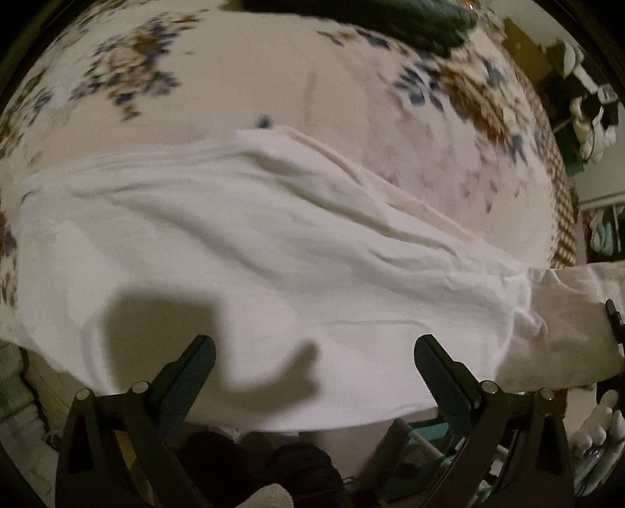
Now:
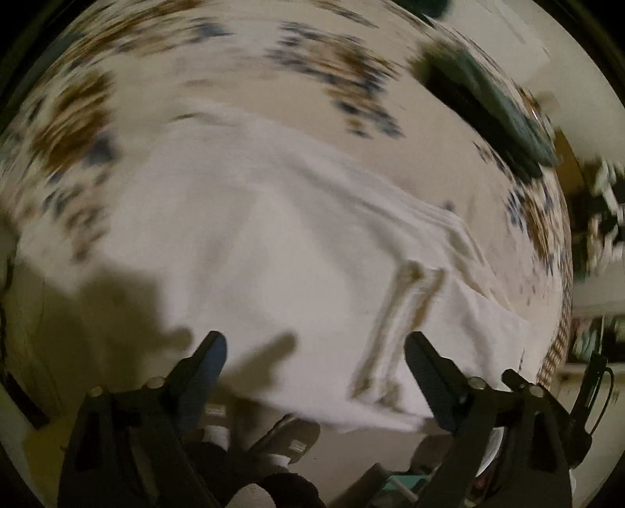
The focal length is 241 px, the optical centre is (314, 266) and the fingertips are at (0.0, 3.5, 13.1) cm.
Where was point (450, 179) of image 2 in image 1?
[263, 91]
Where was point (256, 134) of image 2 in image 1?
[48, 187]
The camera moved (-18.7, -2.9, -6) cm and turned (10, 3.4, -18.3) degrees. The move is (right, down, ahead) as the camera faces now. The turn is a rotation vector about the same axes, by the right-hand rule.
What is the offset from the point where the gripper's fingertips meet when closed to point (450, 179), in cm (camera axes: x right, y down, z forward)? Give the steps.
Match in image 1: (263, 91)
Lens distortion: too large to triangulate
Depth ~ 25.8 cm
Right of the camera ~ 17.4 cm
Down from the camera ~ -11.1 cm
Offset = (right, down, depth) - fingertips = (17.4, -11.1, 25.8) - (0.0, 3.5, 13.1) = (17.4, -14.6, 12.7) cm
Between the fingers? no
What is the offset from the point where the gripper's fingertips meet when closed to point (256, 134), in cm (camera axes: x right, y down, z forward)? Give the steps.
Match in image 1: (48, 187)
Lens distortion: too large to triangulate
Depth ~ 19.7 cm
Right of the camera ~ -5.4 cm
Down from the camera ~ -12.4 cm
Offset = (right, down, depth) - fingertips = (-5.4, -12.4, 19.7) - (0.0, 3.5, 13.1) = (-5.4, -15.9, 6.6) cm
Between the fingers? no
